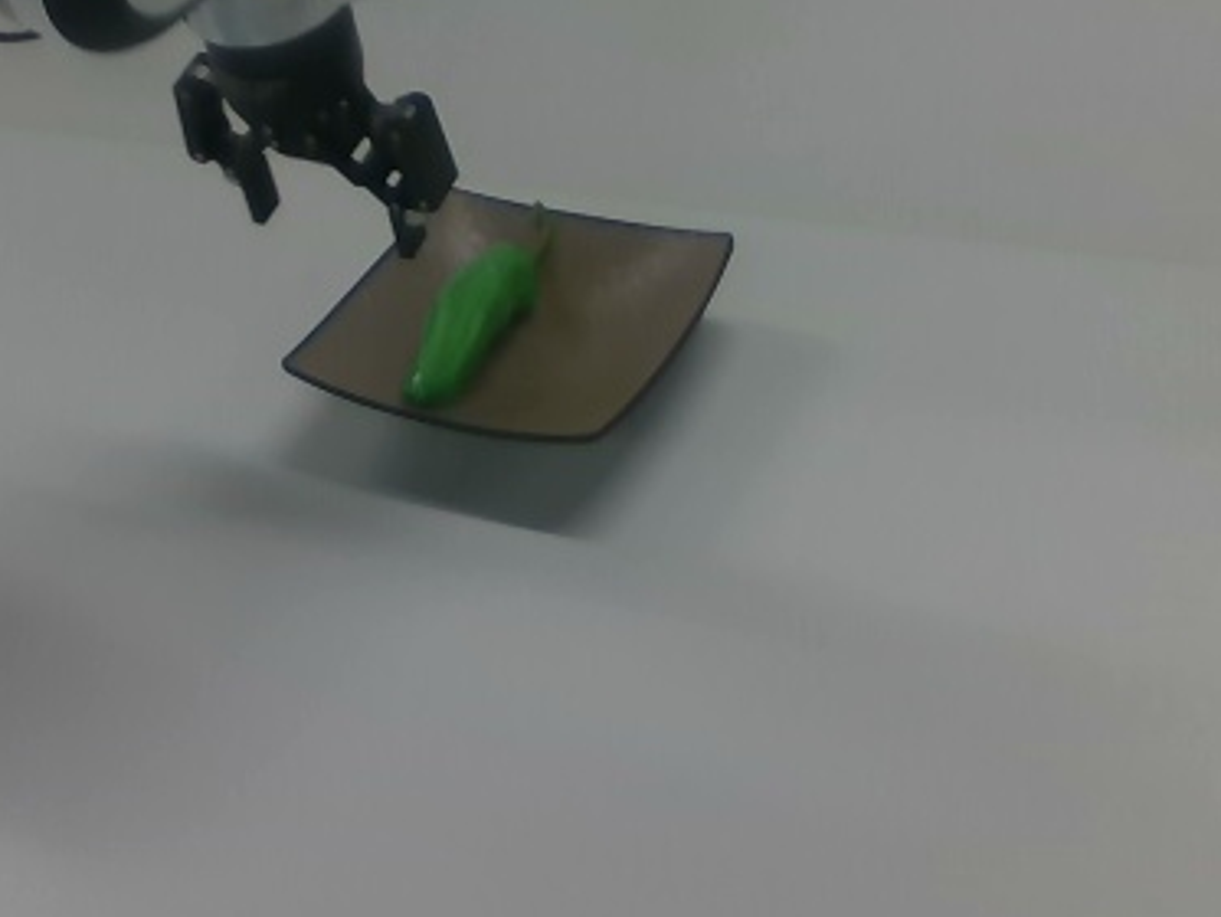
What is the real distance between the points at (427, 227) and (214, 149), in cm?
12.3
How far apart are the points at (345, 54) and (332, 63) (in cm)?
1.0
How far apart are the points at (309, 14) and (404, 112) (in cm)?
8.1
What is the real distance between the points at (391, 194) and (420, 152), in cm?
3.7
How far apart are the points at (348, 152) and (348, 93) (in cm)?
4.1
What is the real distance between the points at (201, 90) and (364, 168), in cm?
9.8
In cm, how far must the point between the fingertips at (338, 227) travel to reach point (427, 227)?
5.8
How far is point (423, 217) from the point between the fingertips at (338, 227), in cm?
6.1
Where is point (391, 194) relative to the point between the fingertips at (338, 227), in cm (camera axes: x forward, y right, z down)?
-6.5, 2.9, -1.5
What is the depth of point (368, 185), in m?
1.010
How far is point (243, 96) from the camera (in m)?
0.967
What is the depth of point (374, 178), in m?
1.010
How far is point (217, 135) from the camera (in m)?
1.068
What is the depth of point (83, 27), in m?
0.822
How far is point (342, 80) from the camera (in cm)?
97.0
